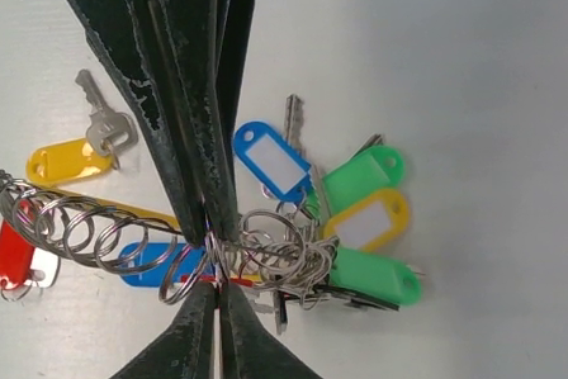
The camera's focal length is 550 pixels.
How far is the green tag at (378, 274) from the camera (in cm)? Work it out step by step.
Physical size: about 1.7 cm
Edges: (372, 295), (384, 256)
Size in the image = sqrt((384 - 372)^2 + (295 - 256)^2) = 41 px
Distance from the camera = focal length * physical size / size in the image = 550 * 1.7 / 41 = 22.8 cm
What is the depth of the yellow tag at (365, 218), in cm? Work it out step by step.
Physical size: about 2.2 cm
Edges: (356, 203), (381, 244)
Size in the image = sqrt((381 - 356)^2 + (244 - 203)^2) = 48 px
Distance from the camera = focal length * physical size / size in the image = 550 * 2.2 / 48 = 25.2 cm
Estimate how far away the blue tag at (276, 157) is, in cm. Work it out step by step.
Physical size: about 2.2 cm
Edges: (257, 177), (288, 146)
Size in the image = sqrt((288 - 257)^2 + (177 - 146)^2) = 44 px
Distance from the camera = focal length * physical size / size in the image = 550 * 2.2 / 44 = 27.5 cm
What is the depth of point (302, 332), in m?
0.256
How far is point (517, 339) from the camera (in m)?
0.239
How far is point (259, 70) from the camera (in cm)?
27.9
